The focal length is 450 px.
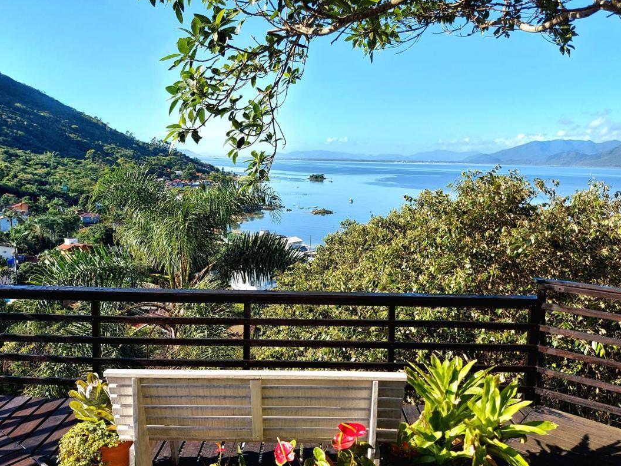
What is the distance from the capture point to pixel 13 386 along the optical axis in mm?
11013

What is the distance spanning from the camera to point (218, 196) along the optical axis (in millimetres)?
9948

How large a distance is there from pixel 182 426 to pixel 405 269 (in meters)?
4.47

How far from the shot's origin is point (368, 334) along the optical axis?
18.2ft

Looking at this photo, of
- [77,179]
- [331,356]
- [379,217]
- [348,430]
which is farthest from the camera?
[77,179]

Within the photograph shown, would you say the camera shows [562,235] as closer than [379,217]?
Yes

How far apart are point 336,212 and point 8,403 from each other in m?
33.0

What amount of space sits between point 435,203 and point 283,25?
423 centimetres

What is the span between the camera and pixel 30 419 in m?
2.86

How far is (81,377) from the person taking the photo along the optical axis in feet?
14.0

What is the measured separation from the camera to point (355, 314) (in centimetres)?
554

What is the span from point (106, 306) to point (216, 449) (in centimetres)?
628

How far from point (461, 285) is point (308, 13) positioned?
338 cm

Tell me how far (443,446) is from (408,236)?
425 centimetres

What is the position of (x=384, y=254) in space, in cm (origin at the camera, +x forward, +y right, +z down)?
(635, 106, 31)

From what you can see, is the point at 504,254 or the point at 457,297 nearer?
the point at 457,297

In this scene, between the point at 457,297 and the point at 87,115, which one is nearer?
the point at 457,297

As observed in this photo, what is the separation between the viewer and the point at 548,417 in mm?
2928

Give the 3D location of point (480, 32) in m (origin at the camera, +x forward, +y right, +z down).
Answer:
(4.00, 1.52, -1.78)

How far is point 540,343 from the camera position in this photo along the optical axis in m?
3.07

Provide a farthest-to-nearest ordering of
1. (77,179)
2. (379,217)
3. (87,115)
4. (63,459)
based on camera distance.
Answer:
(87,115) → (77,179) → (379,217) → (63,459)

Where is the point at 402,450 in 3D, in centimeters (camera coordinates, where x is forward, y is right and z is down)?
(205, 43, 101)

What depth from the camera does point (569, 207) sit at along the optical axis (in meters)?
5.00
